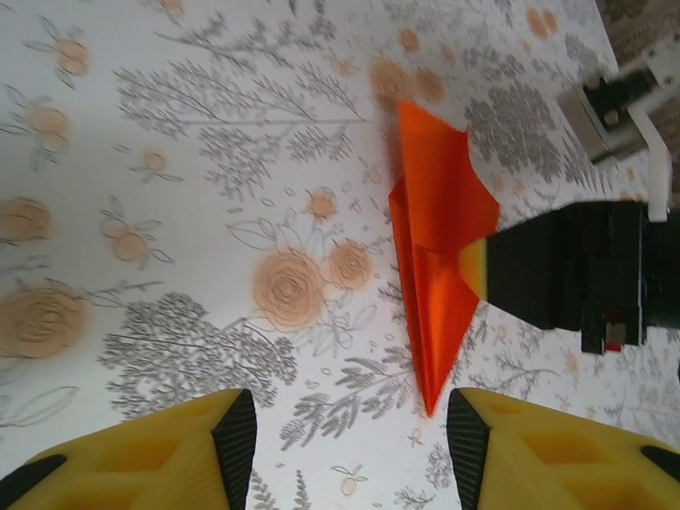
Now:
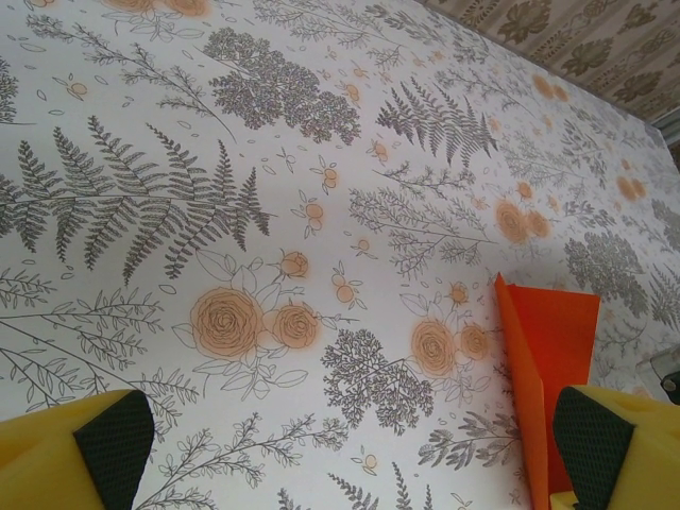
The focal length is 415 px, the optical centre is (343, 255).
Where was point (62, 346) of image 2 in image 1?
out of view
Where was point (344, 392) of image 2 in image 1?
[150, 395]
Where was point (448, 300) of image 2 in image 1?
[307, 216]
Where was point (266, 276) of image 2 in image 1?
out of view
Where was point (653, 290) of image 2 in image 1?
[566, 147]
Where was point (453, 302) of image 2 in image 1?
[314, 218]
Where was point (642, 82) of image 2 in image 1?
out of view
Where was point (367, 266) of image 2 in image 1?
[164, 194]
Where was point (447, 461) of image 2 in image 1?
[324, 431]
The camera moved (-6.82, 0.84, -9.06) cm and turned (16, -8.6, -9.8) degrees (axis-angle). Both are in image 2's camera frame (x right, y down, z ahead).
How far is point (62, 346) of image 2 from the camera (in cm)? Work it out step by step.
Same point in image 1: out of view, so can't triangulate
Depth by eye ≈ 18.9 cm
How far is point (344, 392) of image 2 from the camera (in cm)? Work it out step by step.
Same point in image 1: (150, 395)
Lens distortion: small
Corrected for the turn = (150, 395) rotated by (-16, 8.6, 9.8) degrees = (170, 492)
Disparity in x = 170 − 344 = -174 px
Pixels from centre = 170 − 343 = -173 px
Depth = (focal length × move right − pixels from centre × move ahead) ÷ disparity = (415 × (-6.82) − (-173) × (-9.06)) ÷ (-174) = (-2830.3 − 1567.38) ÷ (-174) = -4397.68 ÷ (-174) = 25.3 cm
